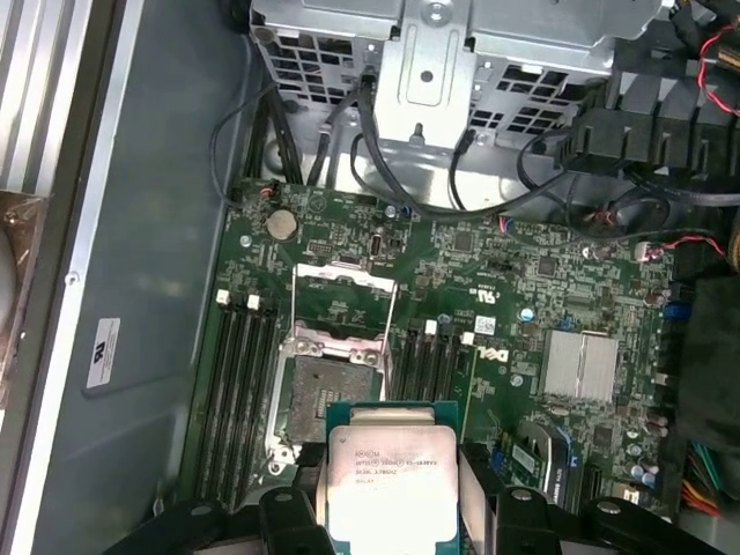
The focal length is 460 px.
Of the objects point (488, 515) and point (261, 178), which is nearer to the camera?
point (488, 515)

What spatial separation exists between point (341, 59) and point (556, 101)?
130mm

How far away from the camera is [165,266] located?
0.797 ft

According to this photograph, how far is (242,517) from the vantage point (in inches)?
4.18

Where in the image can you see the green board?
(463, 253)

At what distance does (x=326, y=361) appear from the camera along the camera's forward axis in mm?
303

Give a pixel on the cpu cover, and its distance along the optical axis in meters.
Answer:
(345, 296), 0.309 meters

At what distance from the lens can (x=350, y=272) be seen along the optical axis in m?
0.311

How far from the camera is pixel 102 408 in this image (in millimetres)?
206

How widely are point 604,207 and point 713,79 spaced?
8.8 centimetres

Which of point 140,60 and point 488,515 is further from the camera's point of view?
point 140,60

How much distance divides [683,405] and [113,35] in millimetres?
343

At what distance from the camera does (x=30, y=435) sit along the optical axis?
0.159m

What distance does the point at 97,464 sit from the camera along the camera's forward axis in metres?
0.210

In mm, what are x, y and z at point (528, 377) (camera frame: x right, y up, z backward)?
(107, -63, -303)

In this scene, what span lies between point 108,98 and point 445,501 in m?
0.186

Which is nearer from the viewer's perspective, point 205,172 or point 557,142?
point 205,172

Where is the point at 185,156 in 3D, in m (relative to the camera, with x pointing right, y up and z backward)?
(-0.097, 0.067, -0.244)

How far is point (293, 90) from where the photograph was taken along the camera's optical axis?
1.027 feet
